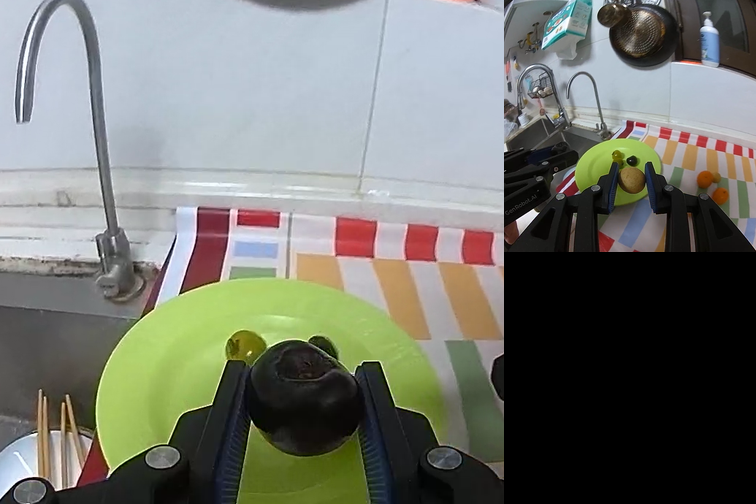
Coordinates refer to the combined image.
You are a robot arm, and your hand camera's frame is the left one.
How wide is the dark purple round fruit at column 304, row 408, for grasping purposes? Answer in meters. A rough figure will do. 0.03
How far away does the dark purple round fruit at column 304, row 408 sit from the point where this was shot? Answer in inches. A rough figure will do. 4
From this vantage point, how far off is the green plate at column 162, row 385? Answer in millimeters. 277
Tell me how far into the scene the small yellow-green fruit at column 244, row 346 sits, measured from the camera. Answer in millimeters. 288
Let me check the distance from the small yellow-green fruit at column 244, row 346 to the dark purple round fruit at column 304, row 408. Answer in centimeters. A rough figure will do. 19
